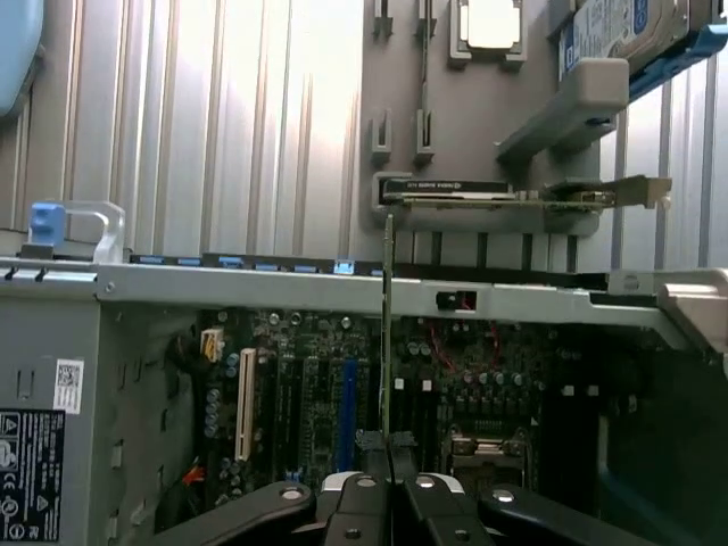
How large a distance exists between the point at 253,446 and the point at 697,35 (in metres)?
0.40

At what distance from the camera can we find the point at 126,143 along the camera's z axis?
1.239ft

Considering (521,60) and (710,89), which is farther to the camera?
(710,89)

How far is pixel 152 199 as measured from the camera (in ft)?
1.24

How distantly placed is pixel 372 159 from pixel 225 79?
0.15 metres

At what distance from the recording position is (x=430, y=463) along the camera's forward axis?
0.36 metres

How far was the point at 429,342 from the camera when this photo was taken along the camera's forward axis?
366 mm

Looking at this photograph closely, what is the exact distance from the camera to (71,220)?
0.824 ft

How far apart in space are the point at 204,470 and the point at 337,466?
10.2cm

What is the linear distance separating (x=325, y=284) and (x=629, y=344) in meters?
0.24

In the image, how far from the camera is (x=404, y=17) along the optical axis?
38.1cm

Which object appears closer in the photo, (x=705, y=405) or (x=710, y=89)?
(x=705, y=405)

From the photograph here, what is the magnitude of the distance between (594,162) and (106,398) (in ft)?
1.32

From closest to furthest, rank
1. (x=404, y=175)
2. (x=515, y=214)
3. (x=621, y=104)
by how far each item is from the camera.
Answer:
1. (x=621, y=104)
2. (x=404, y=175)
3. (x=515, y=214)

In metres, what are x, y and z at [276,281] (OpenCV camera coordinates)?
(-0.041, 0.002, 0.214)

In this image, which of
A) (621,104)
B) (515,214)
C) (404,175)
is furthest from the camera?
(515,214)

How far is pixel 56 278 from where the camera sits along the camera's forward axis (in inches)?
8.38

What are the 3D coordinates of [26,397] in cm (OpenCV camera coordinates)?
(-16.3, 5.8, 21.5)

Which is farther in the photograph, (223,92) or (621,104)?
(223,92)

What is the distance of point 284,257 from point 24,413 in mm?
201

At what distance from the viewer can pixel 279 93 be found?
0.38 metres

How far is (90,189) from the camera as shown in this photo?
37.6 centimetres

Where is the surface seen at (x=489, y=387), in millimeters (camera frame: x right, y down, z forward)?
(104, 89, 366)
